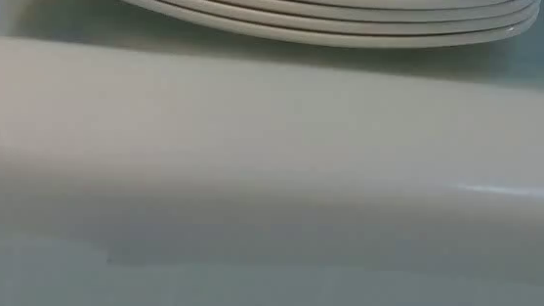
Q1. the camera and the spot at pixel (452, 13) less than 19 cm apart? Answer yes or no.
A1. no

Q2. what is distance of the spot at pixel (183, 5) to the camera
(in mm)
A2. 384

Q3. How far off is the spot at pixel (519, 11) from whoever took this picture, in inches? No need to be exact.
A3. 15

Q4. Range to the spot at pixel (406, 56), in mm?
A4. 416

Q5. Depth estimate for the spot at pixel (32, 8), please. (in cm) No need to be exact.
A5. 43

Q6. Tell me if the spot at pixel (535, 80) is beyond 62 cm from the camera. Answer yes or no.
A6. no

